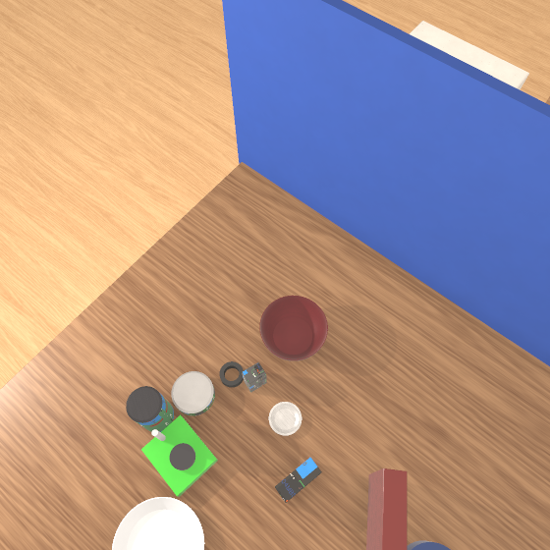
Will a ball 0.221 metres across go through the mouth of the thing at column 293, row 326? No
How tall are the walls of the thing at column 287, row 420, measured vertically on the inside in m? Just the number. 0.008
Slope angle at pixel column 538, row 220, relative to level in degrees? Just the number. 90
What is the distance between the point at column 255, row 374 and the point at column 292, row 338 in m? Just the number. 0.142
